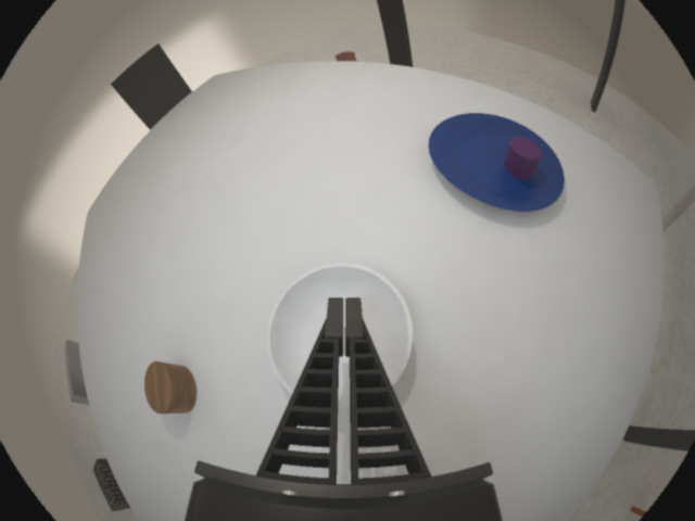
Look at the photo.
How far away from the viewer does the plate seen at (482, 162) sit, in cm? approx. 22.7cm
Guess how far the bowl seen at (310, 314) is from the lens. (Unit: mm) approx. 202mm
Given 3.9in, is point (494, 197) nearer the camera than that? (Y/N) N
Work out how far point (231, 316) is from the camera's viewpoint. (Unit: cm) approx. 22.7cm
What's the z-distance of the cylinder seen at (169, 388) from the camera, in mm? approx. 169mm
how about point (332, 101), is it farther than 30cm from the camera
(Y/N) Y
